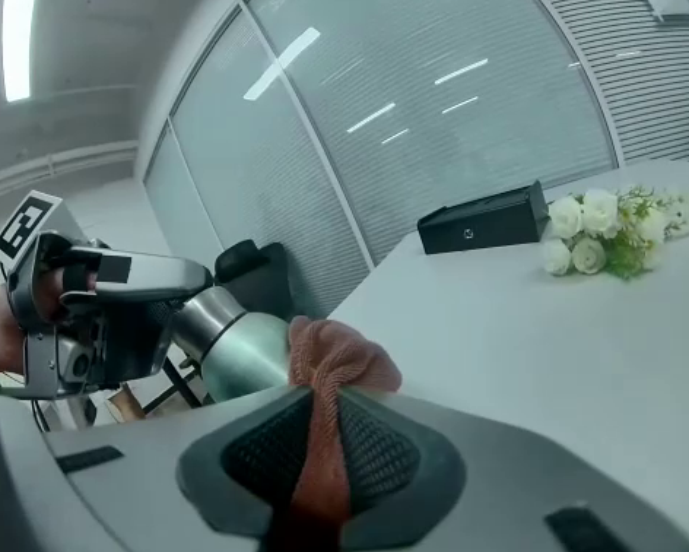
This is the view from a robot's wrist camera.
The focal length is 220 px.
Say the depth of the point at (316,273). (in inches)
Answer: about 48.6 inches
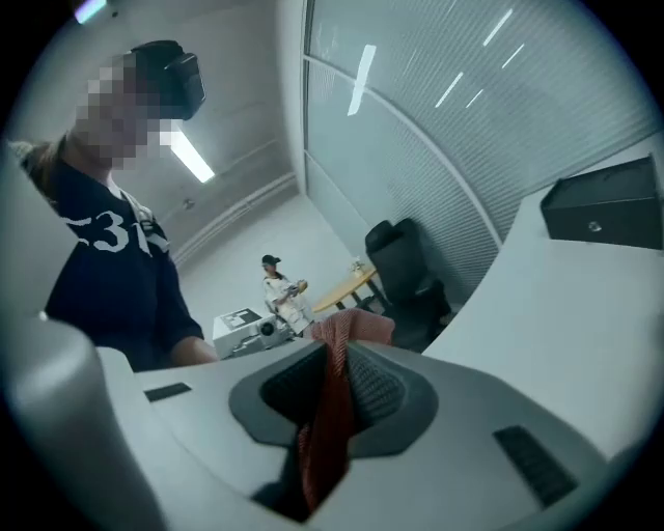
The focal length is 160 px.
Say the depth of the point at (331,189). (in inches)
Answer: about 72.0 inches
